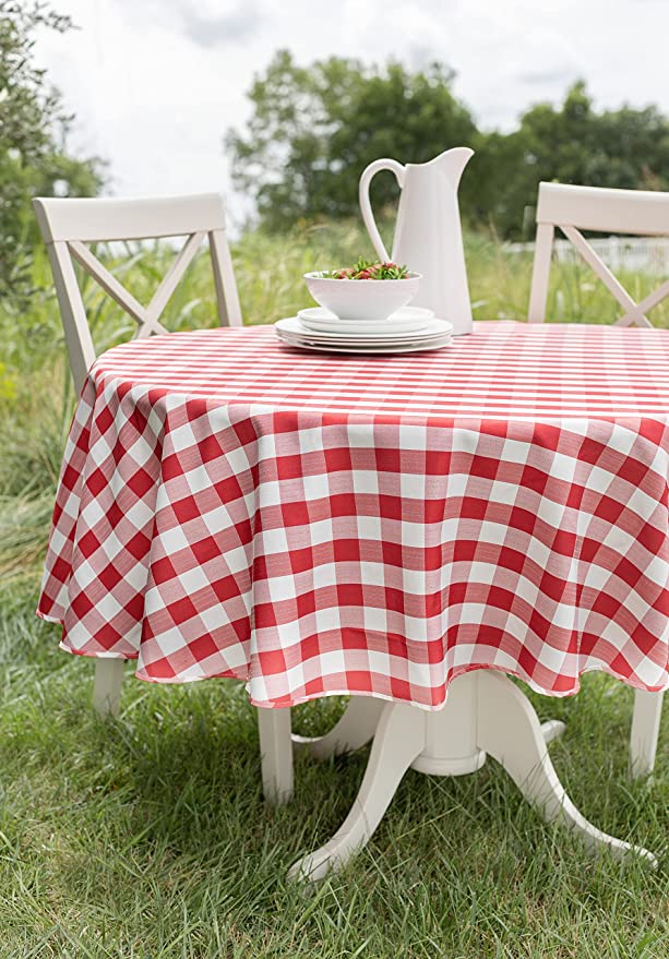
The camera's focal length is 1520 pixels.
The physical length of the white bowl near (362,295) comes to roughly 0.5 ft.
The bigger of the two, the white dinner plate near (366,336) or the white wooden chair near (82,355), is the white wooden chair.
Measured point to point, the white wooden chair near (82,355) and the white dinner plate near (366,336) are 1.7 ft apart.
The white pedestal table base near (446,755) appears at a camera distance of 7.2 ft.
